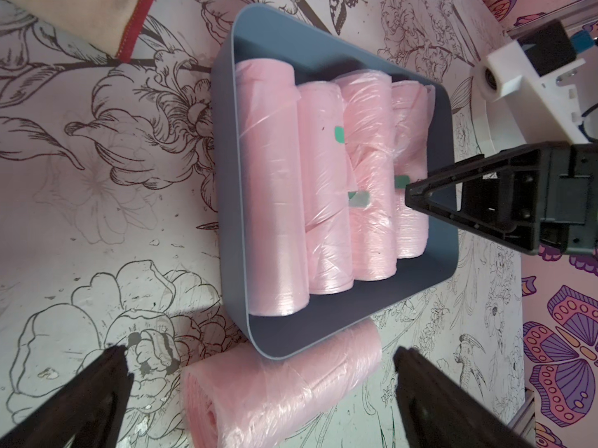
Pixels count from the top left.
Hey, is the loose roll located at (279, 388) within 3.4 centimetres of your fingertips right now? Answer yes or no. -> No
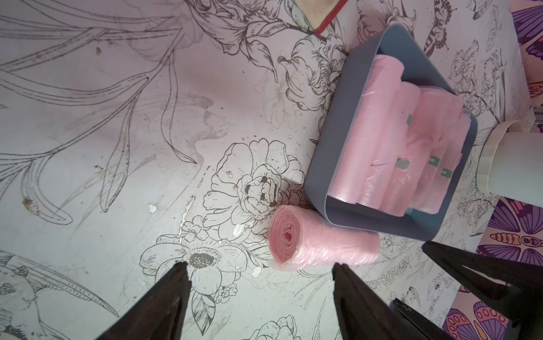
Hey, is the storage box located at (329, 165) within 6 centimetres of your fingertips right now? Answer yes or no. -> No
